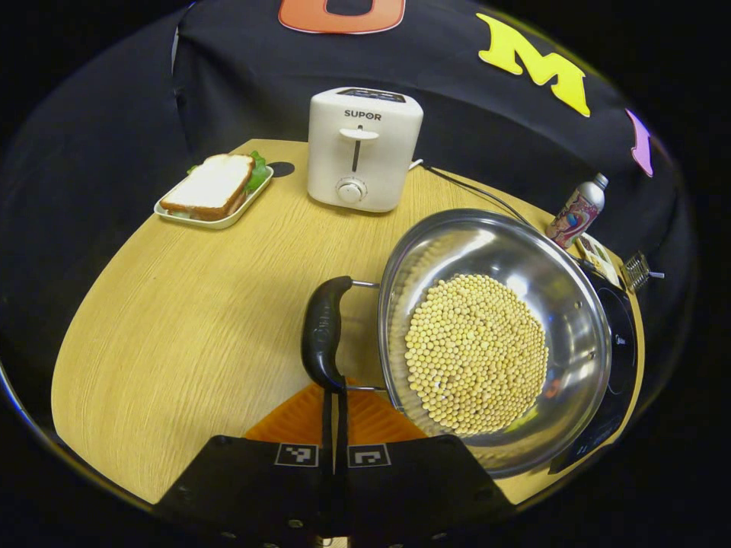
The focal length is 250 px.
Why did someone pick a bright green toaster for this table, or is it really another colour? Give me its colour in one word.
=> White
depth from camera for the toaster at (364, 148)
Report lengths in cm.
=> 22.3 cm.
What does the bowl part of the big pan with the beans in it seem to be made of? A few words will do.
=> Shiny metal, likely stainless steel
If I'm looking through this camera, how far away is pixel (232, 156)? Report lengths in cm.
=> 27.9 cm.
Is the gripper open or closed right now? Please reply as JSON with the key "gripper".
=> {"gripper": "closed"}
